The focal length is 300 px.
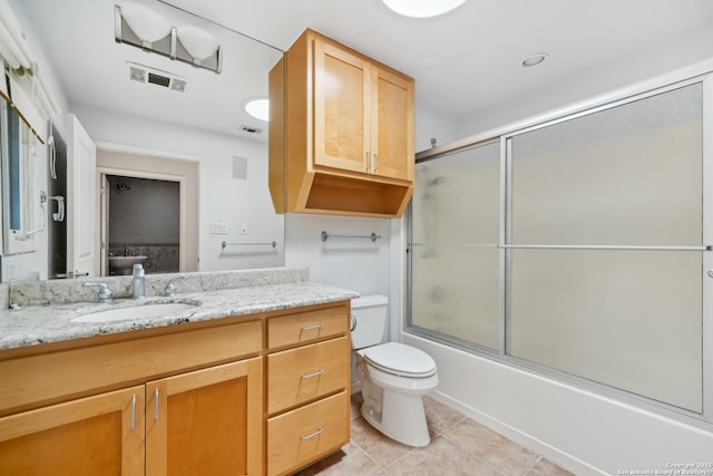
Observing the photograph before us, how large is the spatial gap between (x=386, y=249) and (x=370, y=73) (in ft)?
4.10

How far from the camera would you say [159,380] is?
102 centimetres

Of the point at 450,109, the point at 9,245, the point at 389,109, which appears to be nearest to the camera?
the point at 9,245

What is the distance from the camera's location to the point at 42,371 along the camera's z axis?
0.86 metres

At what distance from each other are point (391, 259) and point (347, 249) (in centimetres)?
45

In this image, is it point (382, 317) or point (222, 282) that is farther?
point (382, 317)

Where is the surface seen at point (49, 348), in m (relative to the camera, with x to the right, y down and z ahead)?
(-0.88, 0.32, 0.87)

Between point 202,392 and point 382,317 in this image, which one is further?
point 382,317

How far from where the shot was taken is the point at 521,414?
1.70m

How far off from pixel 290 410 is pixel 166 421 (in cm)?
47

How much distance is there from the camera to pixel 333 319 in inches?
57.5

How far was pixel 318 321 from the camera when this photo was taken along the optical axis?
1.41 meters

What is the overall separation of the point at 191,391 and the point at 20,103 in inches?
46.7

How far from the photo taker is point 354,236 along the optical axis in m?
2.22

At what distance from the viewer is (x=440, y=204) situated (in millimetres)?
2346

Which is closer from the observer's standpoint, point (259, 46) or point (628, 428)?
point (628, 428)

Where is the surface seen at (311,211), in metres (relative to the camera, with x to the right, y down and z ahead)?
(-0.27, -0.16, 1.83)

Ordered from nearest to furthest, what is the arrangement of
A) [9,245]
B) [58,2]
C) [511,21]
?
[9,245]
[58,2]
[511,21]

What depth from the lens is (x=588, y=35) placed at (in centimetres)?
168

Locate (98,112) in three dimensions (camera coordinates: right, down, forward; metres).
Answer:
(-1.17, -0.57, 1.36)

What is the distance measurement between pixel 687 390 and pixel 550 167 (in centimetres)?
122

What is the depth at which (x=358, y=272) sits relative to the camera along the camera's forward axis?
7.39ft

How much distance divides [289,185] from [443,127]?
66.9 inches
